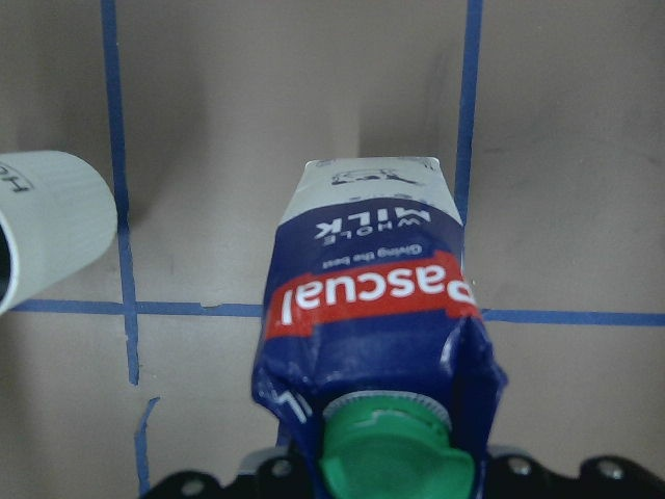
Query: ok so the point at (334,382) and the point at (59,325), which one is further away from the camera in this shot
Tell me briefly.
Result: The point at (59,325) is further away.
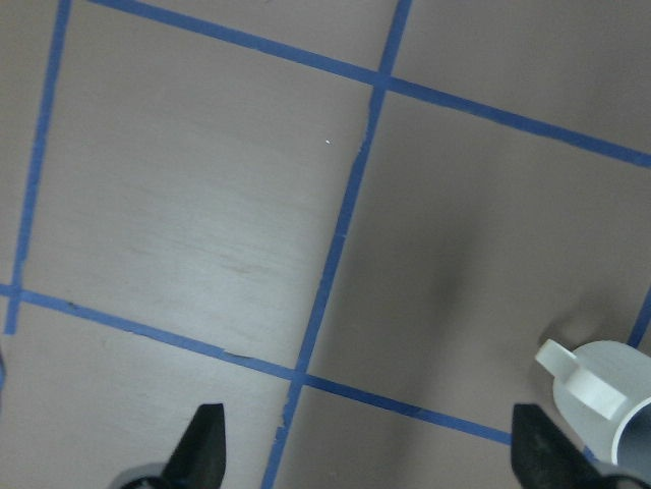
Query: ok so the point at (455,322) and the point at (524,468), which one is further away from the camera in this shot
Tell me briefly.
Result: The point at (455,322) is further away.
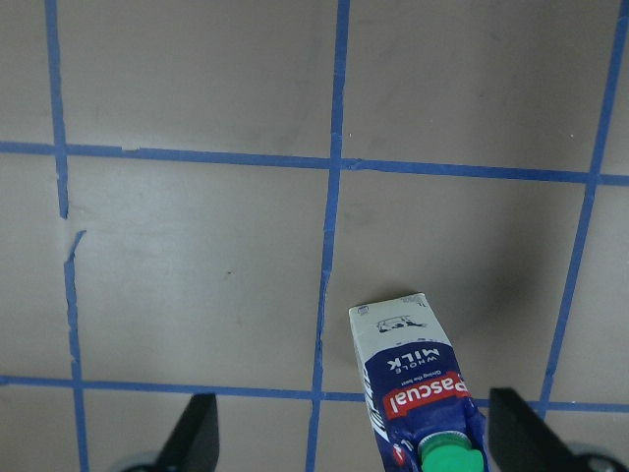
Query: ok so the point at (132,324) and the point at (480,53), which one is further away from the camera in this shot
Tell me briefly.
Result: The point at (132,324) is further away.
